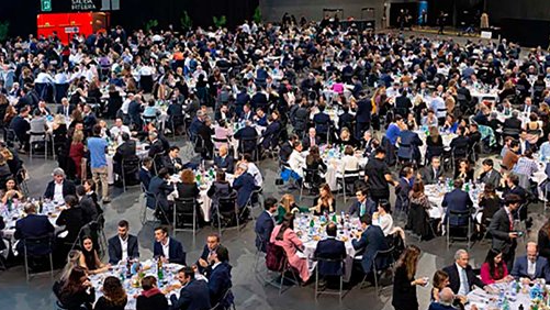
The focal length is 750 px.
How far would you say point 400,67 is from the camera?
23929mm

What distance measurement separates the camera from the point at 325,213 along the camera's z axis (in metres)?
11.4

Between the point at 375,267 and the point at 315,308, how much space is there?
103 centimetres

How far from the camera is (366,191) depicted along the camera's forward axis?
11.6m

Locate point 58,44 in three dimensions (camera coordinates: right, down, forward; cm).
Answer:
(-833, -430, 3003)

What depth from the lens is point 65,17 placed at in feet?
116

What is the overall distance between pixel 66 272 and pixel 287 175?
622cm

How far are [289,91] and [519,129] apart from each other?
6.51 m

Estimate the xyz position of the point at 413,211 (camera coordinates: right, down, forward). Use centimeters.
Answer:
(231, 94, 1241)

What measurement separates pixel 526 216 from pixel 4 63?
59.7 feet

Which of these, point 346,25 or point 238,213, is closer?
point 238,213

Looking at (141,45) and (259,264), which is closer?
(259,264)

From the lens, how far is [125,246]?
10.4 m

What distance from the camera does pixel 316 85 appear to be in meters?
21.1

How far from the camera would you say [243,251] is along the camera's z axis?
1220 cm

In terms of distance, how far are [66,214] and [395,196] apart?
242 inches

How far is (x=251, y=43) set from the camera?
103ft

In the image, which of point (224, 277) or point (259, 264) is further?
point (259, 264)

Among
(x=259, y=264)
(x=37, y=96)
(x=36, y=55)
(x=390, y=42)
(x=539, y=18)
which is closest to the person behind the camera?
(x=259, y=264)

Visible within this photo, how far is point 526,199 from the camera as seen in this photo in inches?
484

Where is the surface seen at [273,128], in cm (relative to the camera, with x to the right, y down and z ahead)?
(-1, -60, 1666)

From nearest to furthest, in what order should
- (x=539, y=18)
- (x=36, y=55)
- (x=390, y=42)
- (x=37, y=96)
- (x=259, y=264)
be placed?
(x=259, y=264), (x=37, y=96), (x=36, y=55), (x=390, y=42), (x=539, y=18)

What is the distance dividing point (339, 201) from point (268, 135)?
2.87 meters
